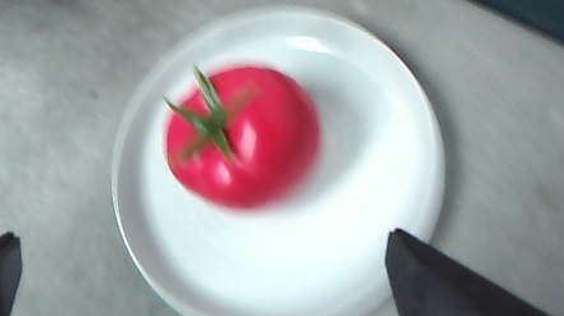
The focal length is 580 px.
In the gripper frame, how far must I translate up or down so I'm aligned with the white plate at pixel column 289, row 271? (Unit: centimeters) 11.9 down
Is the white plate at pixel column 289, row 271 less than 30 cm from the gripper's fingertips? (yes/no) yes
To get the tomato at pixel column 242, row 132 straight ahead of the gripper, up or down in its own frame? down
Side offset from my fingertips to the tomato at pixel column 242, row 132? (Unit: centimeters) 1.8 to the right
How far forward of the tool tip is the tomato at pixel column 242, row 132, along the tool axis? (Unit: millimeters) 151
